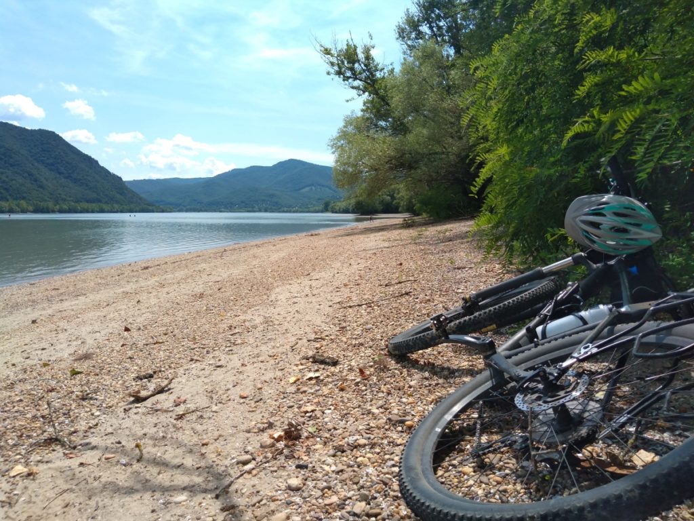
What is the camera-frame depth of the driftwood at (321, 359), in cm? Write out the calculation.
Opposite edges: (303, 356), (338, 363)
Actual span across the line of sight ≈ 36.1 cm
Apparent span = √((338 - 303)² + (363 - 356)²) = 36 px
Focal length ≈ 450 px
Depth = focal length · actual span / apparent span = 450 · 36.1 / 36 = 451.2 cm
